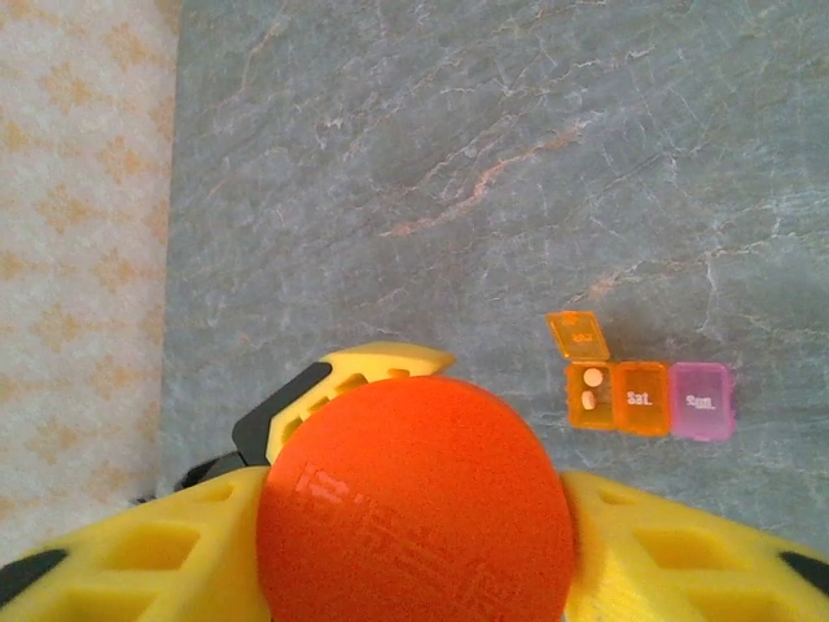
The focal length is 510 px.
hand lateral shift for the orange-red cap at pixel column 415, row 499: 0.1 centimetres left
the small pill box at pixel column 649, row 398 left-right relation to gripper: right
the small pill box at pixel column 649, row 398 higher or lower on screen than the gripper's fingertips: higher
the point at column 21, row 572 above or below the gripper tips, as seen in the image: below
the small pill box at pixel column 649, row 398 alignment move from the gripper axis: 12.6 centimetres right; 9.4 centimetres down
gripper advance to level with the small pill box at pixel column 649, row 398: 15.9 centimetres
